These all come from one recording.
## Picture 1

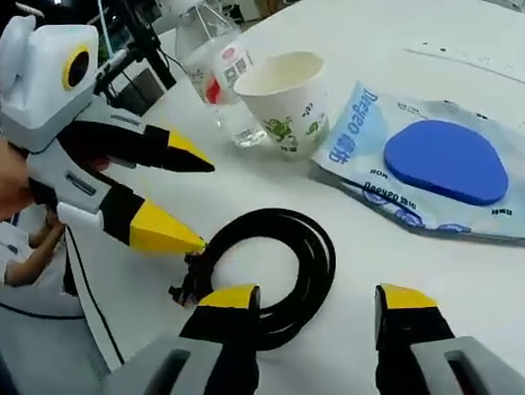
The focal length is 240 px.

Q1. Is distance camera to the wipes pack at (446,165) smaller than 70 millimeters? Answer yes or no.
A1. no

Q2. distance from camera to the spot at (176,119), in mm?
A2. 372 millimeters

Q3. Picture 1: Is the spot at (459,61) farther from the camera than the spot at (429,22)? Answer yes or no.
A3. no

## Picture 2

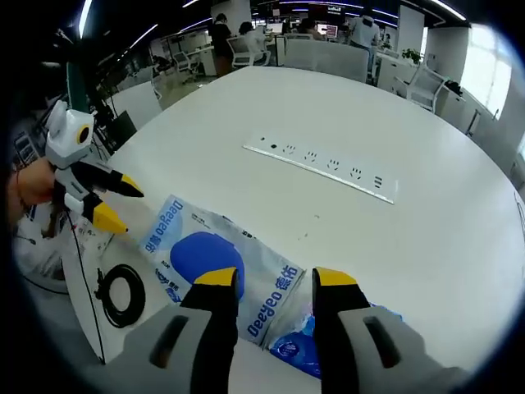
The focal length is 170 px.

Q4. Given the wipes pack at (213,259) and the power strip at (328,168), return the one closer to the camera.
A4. the wipes pack

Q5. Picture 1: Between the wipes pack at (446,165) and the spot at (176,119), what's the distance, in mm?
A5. 386 millimeters

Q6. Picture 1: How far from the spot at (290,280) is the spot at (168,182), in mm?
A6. 197 millimeters

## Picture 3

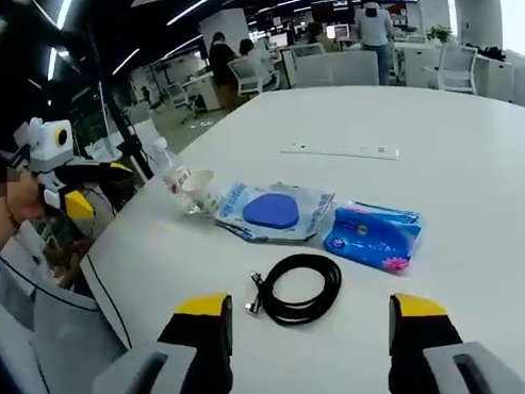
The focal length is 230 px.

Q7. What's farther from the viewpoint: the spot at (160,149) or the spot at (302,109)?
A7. the spot at (302,109)

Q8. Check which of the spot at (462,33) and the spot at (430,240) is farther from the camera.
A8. the spot at (462,33)

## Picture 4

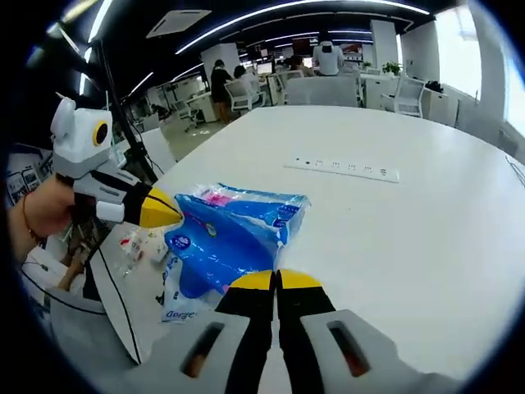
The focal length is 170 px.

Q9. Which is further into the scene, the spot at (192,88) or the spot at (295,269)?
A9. the spot at (192,88)

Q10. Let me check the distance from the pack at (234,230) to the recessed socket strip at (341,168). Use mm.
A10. 338 millimeters

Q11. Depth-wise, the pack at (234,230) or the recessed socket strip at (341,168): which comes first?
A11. the pack

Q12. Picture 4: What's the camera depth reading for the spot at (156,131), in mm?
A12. 1608 millimeters

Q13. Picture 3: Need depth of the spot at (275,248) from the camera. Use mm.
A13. 349 millimeters

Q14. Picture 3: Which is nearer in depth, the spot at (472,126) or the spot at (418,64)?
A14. the spot at (472,126)

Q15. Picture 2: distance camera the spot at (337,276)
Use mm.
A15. 86 millimeters

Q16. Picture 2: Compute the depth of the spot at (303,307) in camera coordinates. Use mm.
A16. 159 millimeters

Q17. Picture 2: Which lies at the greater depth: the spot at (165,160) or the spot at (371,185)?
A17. the spot at (165,160)

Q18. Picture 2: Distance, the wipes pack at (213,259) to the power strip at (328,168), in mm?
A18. 221 millimeters

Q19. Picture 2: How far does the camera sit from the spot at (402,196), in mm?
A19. 232 millimeters

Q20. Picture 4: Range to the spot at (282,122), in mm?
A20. 714 millimeters

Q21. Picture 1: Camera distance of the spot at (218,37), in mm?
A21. 162 millimeters

